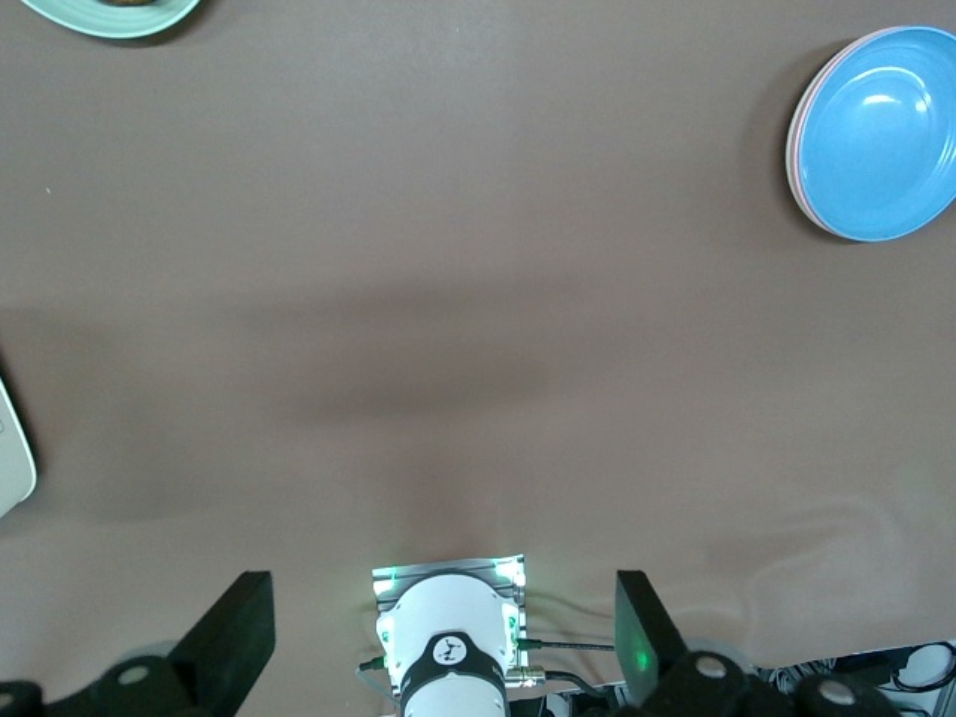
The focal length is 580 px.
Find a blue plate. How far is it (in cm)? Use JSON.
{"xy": [882, 133], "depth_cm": 59.5}
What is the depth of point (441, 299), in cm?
61.2
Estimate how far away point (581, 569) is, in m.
0.76
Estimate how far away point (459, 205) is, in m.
0.58
